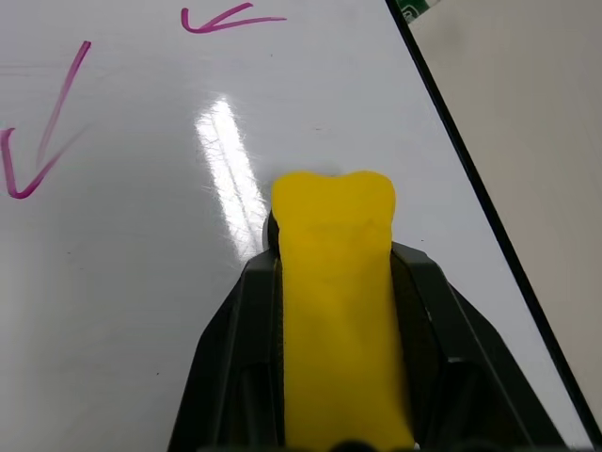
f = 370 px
<question>Which is at a greater distance from the camera, the tick-shaped stroke at (64, 94) or the small yellow oblong eraser at (336, 311)?</question>
<answer>tick-shaped stroke</answer>
<question>Which is at a greater distance from the camera, the surface at (213, 247) or the surface at (377, 291)?</question>
<answer>surface at (213, 247)</answer>
<question>Which is at a greater distance from the camera, the surface at (401, 319) or the surface at (169, 293)?</question>
<answer>surface at (169, 293)</answer>
<question>Find the depth of the surface at (358, 169). (Unit: metres) Just the number.</question>
<answer>0.124</answer>
<question>Distance between the small yellow oblong eraser at (336, 311) and the surface at (358, 169) please
(Unit: metres) Just the number.</question>
<answer>0.058</answer>
<question>I'm checking: the surface at (145, 58) further than 0.2 m from the camera?</question>
<answer>no</answer>
<question>Report the depth value at the surface at (66, 200). (Unit: metres) Just the number.</question>
<answer>0.105</answer>
